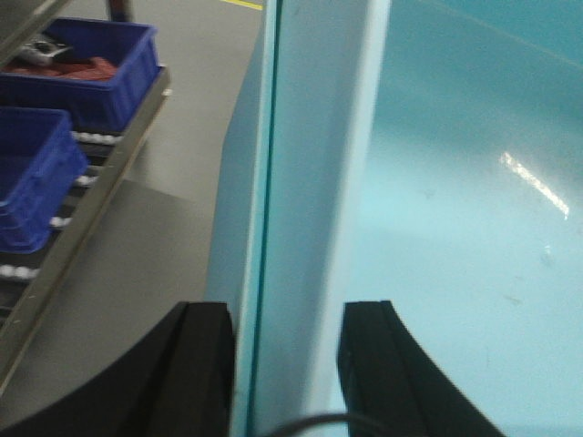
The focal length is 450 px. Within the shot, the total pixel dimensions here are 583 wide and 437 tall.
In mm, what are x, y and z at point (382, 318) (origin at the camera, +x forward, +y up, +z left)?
(95, -25, -21)

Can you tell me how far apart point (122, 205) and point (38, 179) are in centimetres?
57.7

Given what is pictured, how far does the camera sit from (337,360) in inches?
3.68

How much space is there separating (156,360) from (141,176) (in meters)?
1.555

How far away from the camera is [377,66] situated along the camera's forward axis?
3.53 inches

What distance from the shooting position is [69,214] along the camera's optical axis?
103.8 cm

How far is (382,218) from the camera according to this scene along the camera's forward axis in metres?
0.222

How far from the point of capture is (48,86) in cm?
117.1

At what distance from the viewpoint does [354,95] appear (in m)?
0.091

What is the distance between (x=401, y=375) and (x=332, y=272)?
21 mm

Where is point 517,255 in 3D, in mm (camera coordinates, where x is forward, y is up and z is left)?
(223, -28, -116)

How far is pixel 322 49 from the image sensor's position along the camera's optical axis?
0.377 feet

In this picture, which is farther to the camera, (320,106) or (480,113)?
(480,113)

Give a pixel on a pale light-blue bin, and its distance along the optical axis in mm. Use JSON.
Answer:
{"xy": [455, 182], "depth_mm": 225}

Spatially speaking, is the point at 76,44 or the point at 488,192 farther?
the point at 76,44

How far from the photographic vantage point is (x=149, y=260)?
1.370 meters

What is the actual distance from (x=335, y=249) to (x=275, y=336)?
1.22 inches

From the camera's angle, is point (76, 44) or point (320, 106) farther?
point (76, 44)
